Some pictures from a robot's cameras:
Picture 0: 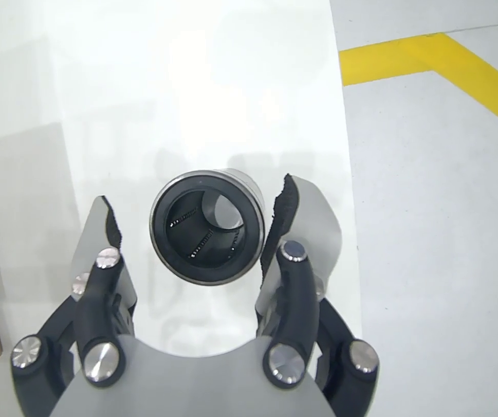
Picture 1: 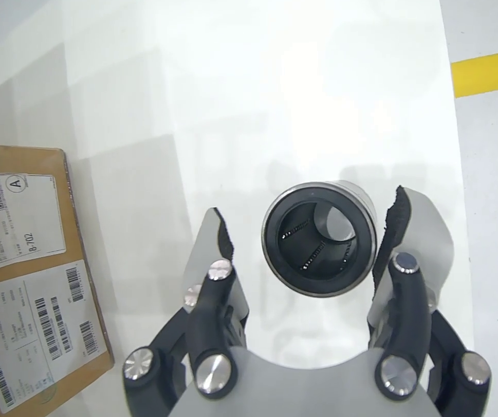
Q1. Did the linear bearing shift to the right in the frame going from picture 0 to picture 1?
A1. yes

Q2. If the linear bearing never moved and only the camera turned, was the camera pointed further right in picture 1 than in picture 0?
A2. no

